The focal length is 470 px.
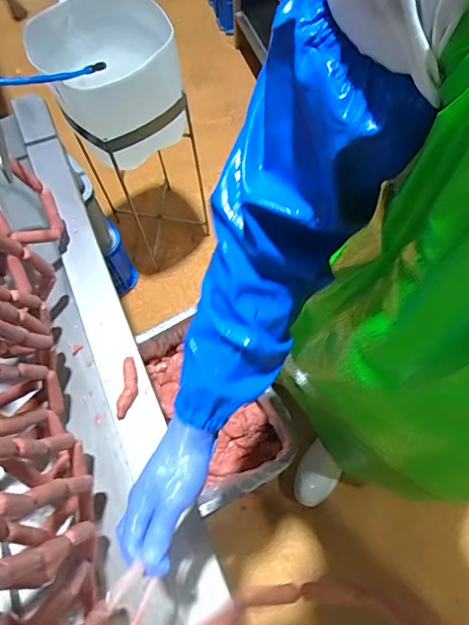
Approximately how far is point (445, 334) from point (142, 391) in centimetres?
57.5

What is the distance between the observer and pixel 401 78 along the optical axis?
0.777ft

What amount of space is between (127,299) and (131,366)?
75.7cm

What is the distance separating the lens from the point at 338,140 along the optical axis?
0.846ft

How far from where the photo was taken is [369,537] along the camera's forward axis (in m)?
1.32

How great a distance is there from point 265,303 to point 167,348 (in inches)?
26.91

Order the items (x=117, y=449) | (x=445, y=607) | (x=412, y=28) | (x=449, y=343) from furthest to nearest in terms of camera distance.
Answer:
(x=445, y=607)
(x=117, y=449)
(x=449, y=343)
(x=412, y=28)

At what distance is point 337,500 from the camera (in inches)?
52.97

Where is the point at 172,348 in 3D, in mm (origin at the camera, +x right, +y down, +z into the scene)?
(-143, 80, 1078)

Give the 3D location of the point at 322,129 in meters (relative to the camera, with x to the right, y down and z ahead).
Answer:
(0.051, -0.106, 0.263)

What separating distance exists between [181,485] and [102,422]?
37.5 cm

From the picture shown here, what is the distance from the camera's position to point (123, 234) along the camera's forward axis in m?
1.50

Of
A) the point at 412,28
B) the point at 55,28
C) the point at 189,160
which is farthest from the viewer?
the point at 189,160

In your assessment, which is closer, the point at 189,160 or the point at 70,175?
the point at 70,175

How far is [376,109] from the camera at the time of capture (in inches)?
9.66

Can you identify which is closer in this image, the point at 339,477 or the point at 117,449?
the point at 117,449

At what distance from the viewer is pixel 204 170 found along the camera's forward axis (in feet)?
5.63

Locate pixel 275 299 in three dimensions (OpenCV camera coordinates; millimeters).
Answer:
(35, -12, 408)

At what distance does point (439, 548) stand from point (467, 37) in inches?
55.48

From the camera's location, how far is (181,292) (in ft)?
5.07

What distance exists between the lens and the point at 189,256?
1.58 m

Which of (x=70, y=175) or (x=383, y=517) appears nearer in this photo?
(x=70, y=175)

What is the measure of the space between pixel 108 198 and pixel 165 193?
201mm
